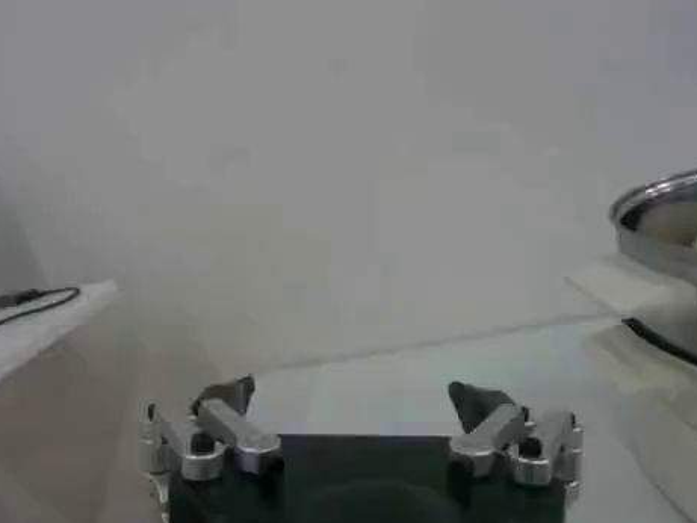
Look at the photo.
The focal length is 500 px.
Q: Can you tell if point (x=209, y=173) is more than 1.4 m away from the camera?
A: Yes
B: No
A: B: No
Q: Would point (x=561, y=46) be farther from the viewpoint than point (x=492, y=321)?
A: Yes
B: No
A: B: No
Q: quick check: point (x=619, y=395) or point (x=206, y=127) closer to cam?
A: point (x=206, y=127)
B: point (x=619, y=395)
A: B: point (x=619, y=395)
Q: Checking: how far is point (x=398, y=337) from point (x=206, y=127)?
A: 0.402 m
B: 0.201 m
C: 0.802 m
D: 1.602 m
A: A: 0.402 m
